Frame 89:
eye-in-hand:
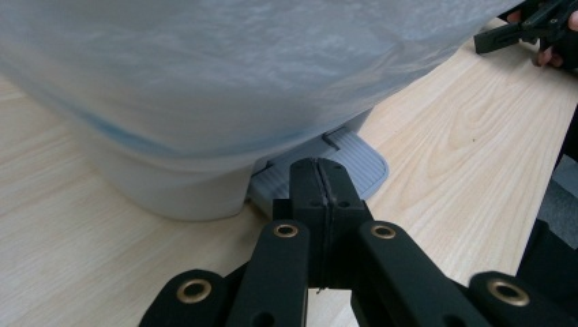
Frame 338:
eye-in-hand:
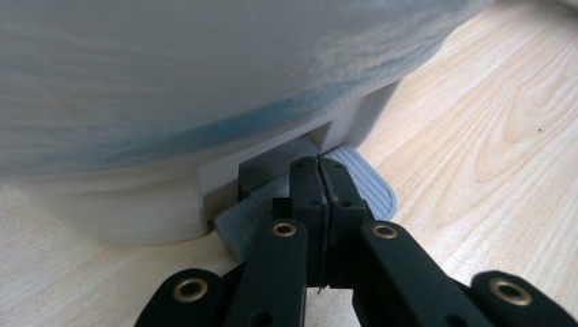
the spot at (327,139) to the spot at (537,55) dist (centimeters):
24
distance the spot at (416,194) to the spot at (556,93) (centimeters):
16
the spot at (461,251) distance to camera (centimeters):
13
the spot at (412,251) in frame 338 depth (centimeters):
6
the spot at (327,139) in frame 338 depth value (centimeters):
11
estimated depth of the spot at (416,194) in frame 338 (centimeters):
14
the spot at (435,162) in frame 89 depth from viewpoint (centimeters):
21
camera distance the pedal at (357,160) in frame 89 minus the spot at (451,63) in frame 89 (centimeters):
-16
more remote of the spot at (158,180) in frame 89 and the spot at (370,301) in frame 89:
spot at (158,180) in frame 89
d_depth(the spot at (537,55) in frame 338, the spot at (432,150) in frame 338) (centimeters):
8
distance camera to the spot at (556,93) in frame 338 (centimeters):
21
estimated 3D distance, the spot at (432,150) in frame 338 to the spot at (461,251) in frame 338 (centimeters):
6
